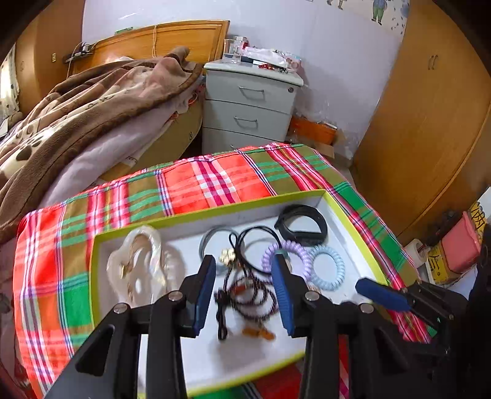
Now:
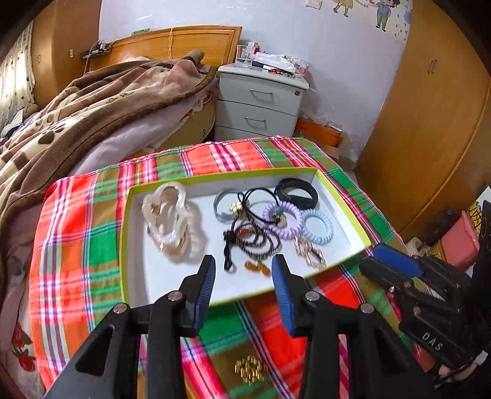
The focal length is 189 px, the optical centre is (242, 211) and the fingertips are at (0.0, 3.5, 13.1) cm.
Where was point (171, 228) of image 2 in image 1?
[149, 287]
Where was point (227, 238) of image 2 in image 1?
[219, 301]
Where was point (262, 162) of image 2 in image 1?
[257, 183]
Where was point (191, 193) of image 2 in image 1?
[170, 235]
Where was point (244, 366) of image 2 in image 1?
out of view
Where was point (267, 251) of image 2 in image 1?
[269, 311]
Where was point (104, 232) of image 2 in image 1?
[77, 286]
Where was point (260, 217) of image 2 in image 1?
[258, 269]
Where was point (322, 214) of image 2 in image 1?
[332, 250]
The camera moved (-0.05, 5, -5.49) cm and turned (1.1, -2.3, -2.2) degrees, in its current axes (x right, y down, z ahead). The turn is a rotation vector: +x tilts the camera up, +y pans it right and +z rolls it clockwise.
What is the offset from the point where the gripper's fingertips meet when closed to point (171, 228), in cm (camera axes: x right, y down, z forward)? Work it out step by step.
Match in image 1: (149, 287)
Lens distortion: too large to triangulate
Depth by eye ≈ 21.1 cm
Right of the camera ≈ -8.4 cm
Down from the camera ≈ 2.0 cm
Offset = (right, down, depth) - fingertips = (-8.4, 2.0, 21.1) - (0.0, 3.5, 13.1) = (-8.4, -1.5, 8.0) cm
Between the fingers? no
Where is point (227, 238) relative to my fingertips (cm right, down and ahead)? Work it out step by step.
Match in image 1: (219, 301)
Lens distortion: too large to triangulate
Depth by eye ≈ 20.4 cm
Right of the camera = (x - centre x) × depth / focal length = (227 - 242) × 20.4 / 189 = -1.6 cm
Down from the camera = (y - centre y) × depth / focal length = (238 - 211) × 20.4 / 189 = 2.9 cm
Offset = (right, down, depth) - fingertips = (-1.6, 2.9, 20.4) - (0.0, 3.5, 13.1) = (-1.6, -0.6, 7.3) cm
Between the fingers? no
